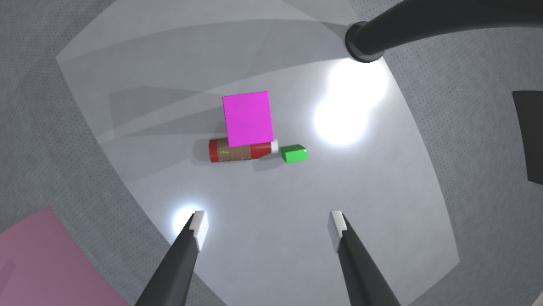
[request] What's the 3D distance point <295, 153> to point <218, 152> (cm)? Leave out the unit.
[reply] 14
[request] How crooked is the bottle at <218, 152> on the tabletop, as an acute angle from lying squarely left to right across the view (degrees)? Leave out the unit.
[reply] 4
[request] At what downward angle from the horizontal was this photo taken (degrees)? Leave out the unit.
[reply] 79
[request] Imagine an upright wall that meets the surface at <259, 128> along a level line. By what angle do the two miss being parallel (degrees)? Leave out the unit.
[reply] 90
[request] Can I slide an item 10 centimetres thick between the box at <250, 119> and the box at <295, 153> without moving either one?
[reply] No
